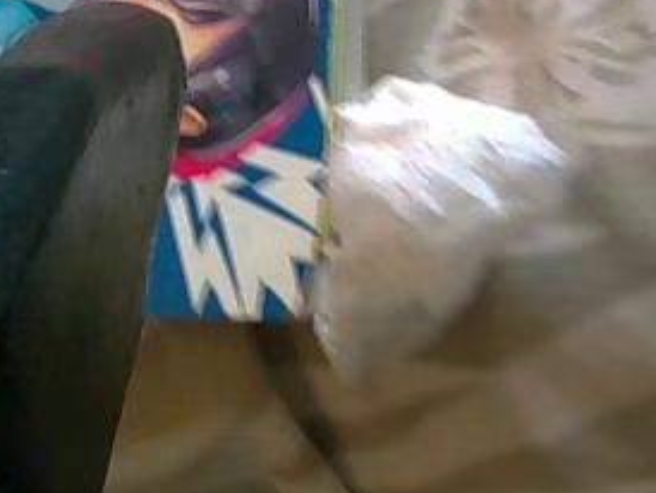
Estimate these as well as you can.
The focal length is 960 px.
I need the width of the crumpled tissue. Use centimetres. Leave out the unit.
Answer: 5.2
